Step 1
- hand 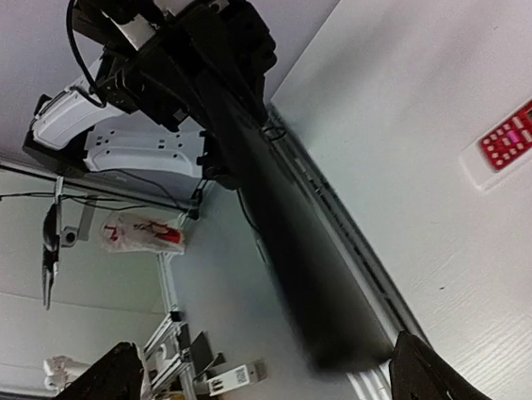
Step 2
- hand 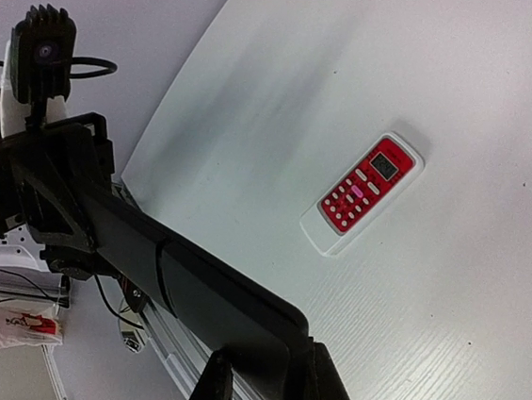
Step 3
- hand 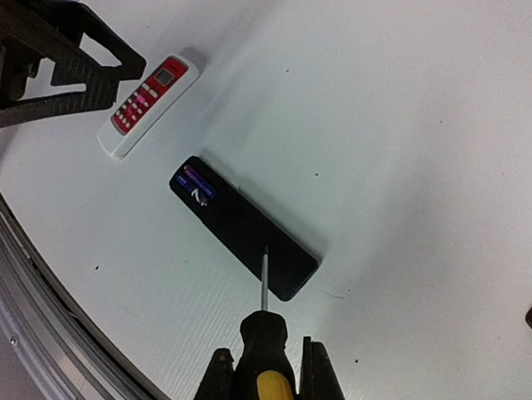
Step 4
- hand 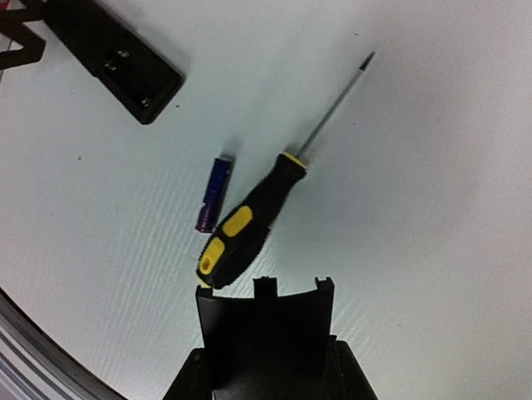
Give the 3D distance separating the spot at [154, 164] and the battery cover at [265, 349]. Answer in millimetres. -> 142
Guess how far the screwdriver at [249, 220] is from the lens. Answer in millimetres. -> 163
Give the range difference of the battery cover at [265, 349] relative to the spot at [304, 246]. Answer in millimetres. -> -98
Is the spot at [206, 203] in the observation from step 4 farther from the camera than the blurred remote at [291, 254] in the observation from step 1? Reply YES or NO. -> YES.
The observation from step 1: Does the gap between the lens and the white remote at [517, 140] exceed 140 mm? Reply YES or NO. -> YES.
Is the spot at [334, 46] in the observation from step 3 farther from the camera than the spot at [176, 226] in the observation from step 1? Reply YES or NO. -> NO.
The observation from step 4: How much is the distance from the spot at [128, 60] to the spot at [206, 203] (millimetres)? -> 103
